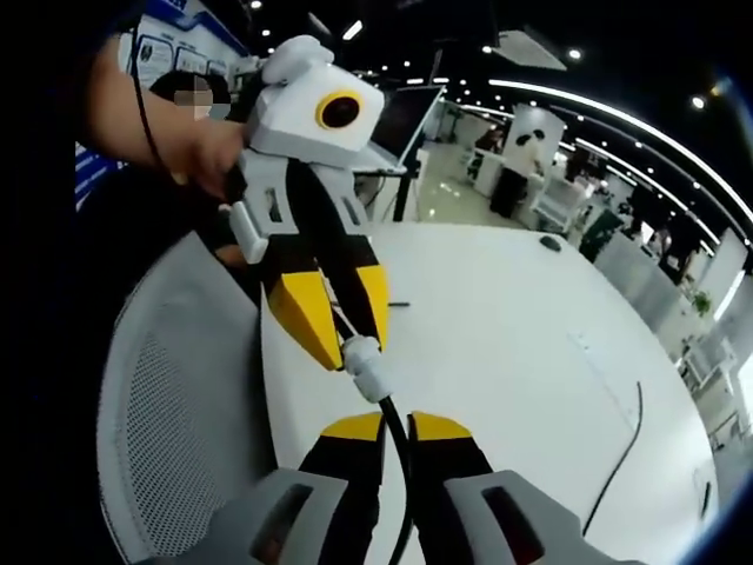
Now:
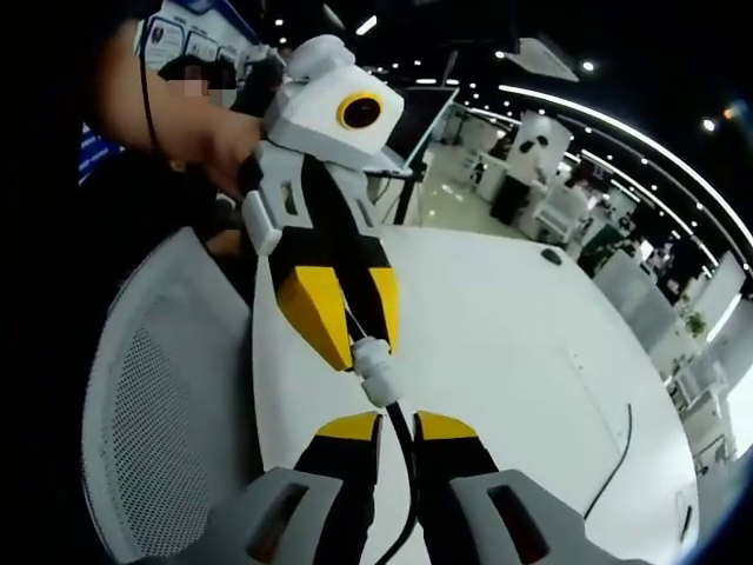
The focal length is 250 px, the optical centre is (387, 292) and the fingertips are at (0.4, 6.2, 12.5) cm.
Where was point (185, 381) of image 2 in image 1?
[197, 385]
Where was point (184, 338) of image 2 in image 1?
[197, 339]
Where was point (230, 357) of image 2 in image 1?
[242, 357]
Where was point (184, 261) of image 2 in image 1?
[190, 269]
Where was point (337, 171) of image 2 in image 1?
[322, 170]
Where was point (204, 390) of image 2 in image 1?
[216, 391]
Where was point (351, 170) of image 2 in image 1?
[337, 168]
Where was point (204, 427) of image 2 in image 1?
[217, 427]
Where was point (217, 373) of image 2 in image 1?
[229, 374]
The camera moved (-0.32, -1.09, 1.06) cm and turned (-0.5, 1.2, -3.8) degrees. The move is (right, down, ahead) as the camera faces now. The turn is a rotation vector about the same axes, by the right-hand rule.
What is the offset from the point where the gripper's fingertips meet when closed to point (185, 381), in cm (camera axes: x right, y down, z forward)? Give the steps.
In image 1: (197, 385)
Lens distortion: too large to triangulate
Estimated depth ≈ 17.2 cm
Right of the camera ≈ -19.8 cm
Down from the camera ≈ 8.7 cm
Offset = (right, down, depth) - fingertips = (-19.8, 8.7, 17.2) - (0.4, 6.2, 12.5) = (-20.2, 2.5, 4.7) cm
Would closing now pinch that exact spot? no
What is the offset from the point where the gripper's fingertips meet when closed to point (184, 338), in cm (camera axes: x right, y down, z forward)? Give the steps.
In image 1: (197, 339)
Lens distortion: too large to triangulate
Estimated depth ≈ 19.0 cm
Right of the camera ≈ -21.0 cm
Down from the camera ≈ 4.7 cm
Offset = (right, down, depth) - fingertips = (-21.0, 4.7, 19.0) - (0.4, 6.2, 12.5) = (-21.4, -1.5, 6.5) cm
Would closing now pinch that exact spot? no
